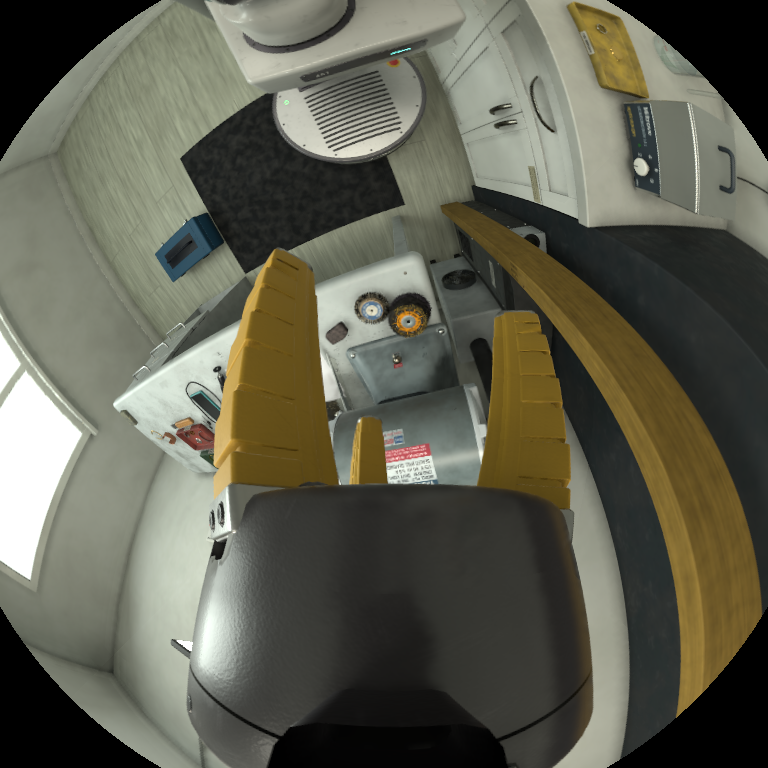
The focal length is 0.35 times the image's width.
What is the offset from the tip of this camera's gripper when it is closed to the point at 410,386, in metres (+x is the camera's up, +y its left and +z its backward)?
(-0.023, -0.044, -0.350)

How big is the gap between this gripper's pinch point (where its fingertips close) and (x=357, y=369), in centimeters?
45.8

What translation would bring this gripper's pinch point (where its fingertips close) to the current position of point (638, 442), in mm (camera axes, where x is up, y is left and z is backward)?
(-77, -250, -42)

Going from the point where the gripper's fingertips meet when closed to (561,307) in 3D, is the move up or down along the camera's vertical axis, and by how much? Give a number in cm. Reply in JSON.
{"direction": "up", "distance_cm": 9.2}

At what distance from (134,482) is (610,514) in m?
2.348

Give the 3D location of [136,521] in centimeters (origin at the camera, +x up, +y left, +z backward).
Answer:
(-89.4, 161.0, -103.6)

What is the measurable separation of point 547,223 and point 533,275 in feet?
0.927

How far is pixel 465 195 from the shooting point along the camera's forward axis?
1010 mm

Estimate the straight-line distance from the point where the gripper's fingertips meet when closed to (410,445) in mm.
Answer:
273

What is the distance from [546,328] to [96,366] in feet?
7.795

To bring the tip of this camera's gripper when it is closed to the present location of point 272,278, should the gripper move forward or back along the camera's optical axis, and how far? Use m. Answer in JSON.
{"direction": "back", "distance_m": 0.057}

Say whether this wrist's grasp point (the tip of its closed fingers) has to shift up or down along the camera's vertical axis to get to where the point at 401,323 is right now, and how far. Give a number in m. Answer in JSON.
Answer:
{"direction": "up", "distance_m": 0.090}

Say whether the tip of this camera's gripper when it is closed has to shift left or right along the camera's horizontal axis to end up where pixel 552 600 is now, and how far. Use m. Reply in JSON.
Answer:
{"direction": "right", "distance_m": 0.018}

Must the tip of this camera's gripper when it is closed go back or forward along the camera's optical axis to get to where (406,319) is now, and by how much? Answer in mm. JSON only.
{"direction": "forward", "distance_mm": 331}

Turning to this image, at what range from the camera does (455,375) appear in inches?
23.65

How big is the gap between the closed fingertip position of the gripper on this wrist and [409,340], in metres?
0.400

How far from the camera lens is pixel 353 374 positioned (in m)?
0.618

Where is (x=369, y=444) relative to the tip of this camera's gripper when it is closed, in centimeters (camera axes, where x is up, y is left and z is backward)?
(-5.1, 1.2, -0.5)

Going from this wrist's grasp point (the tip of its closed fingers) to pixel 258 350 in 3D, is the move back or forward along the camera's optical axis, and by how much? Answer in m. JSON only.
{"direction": "back", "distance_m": 0.076}

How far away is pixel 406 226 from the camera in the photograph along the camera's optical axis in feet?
3.753
